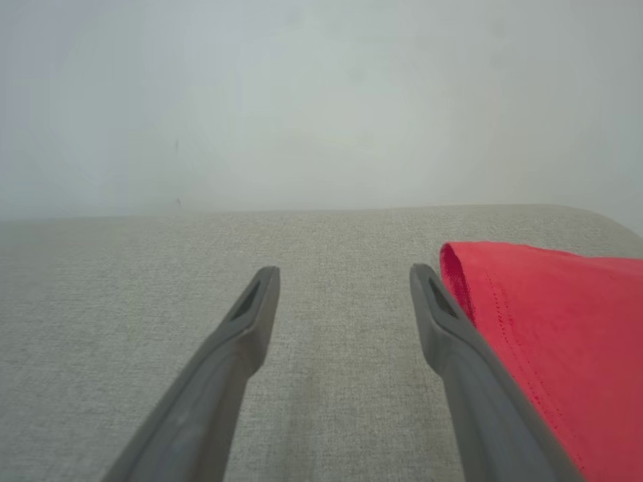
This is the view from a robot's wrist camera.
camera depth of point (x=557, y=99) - 358 mm
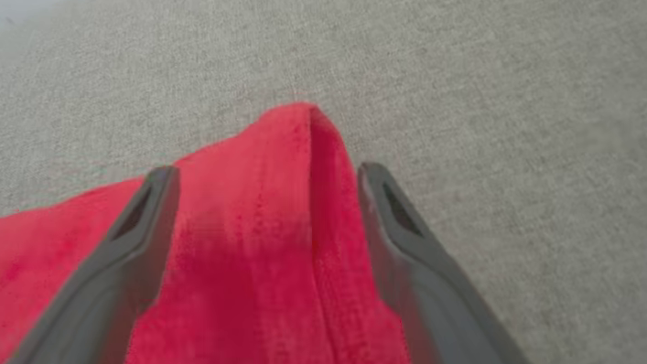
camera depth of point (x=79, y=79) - 203 mm
